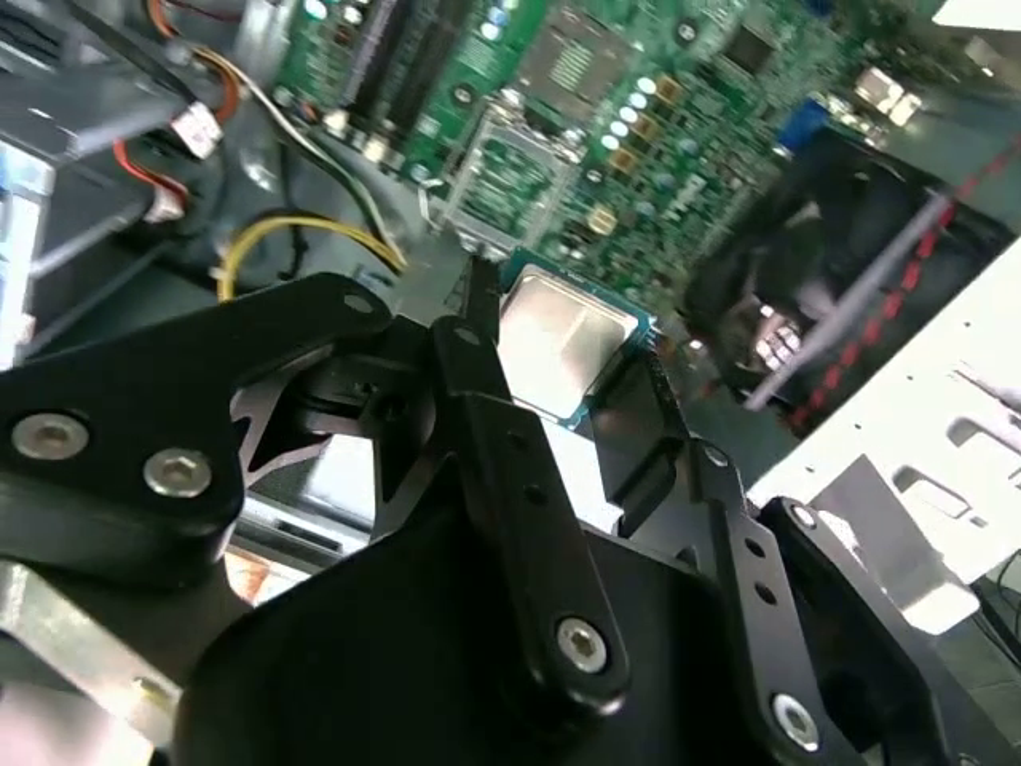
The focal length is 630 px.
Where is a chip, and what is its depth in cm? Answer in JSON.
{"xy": [750, 51], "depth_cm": 28.7}
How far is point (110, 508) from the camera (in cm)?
6.1
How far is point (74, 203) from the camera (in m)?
0.240
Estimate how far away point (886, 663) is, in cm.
9.3
